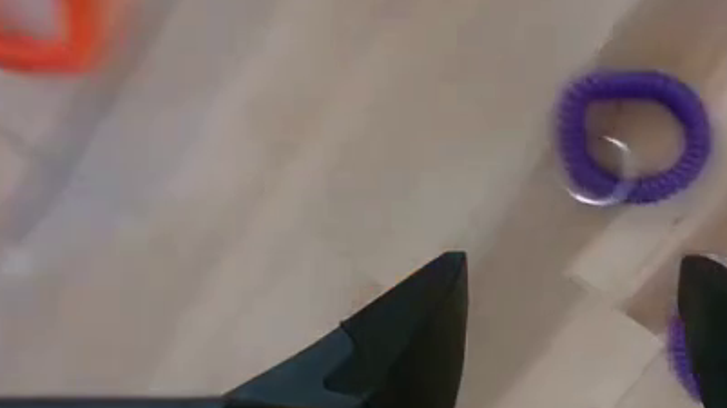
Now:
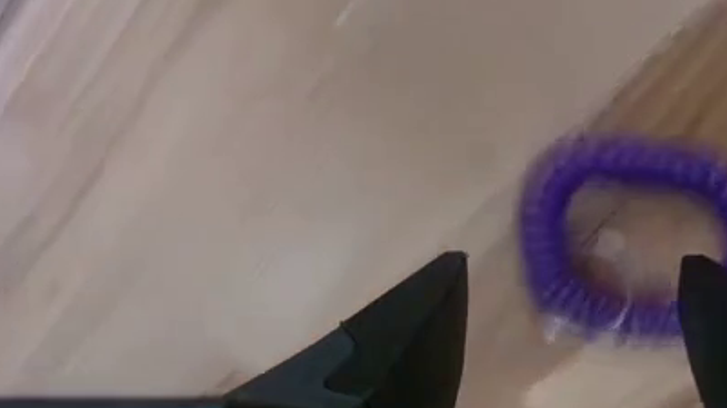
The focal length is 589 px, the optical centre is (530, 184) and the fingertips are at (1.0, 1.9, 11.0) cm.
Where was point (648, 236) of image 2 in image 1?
[639, 128]
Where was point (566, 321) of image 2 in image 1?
[597, 198]
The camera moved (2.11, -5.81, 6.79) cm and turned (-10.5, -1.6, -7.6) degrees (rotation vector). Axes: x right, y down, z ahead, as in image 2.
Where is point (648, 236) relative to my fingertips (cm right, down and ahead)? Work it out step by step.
In image 1: (639, 128)
Lens distortion: small
Corrected for the turn = (639, 128) rotated by (10.5, 1.6, 7.6) degrees = (674, 32)
Parallax in y = 32 - 236 = -204 px
Pixels from centre = 32 - 184 = -152 px
Depth = (focal length * move down - pixels from centre * move ahead) / parallax = (589 * (-5.81) - (-152) * 6.79) / (-204) = (-3422.09 - (-1032.08)) / (-204) = -2390.01 / (-204) = 11.7 cm
Right of the camera = (x - centre x) * depth / focal length = (648 - 530) * 11.7 / 589 = 2.3 cm
Down from the camera = (y - centre y) * depth / focal length = (236 - 184) * 11.7 / 589 = 1.0 cm
From the fingertips = (right, down, depth) - fingertips = (2.3, 1.0, 11.7) - (1.0, 1.9, 11.0) = (1.3, -0.9, 0.7) cm
Between the fingers? maybe
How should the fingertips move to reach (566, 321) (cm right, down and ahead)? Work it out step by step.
In image 1: (597, 198)
Lens distortion: small
Corrected for the turn = (597, 198) rotated by (10.5, 1.6, 7.6) degrees = (619, 99)
Parallax in y = 99 - 321 = -222 px
Pixels from centre = 99 - 184 = -85 px
Depth = (focal length * move down - pixels from centre * move ahead) / parallax = (589 * (-5.81) - (-85) * 6.79) / (-222) = (-3422.09 - (-577.15)) / (-222) = -2844.94 / (-222) = 12.8 cm
Right of the camera = (x - centre x) * depth / focal length = (566 - 530) * 12.8 / 589 = 0.8 cm
Down from the camera = (y - centre y) * depth / focal length = (321 - 184) * 12.8 / 589 = 3.0 cm
From the fingertips = (right, down, depth) - fingertips = (0.8, 3.0, 12.8) - (1.0, 1.9, 11.0) = (-0.2, 1.1, 1.8) cm
Between the fingers? maybe
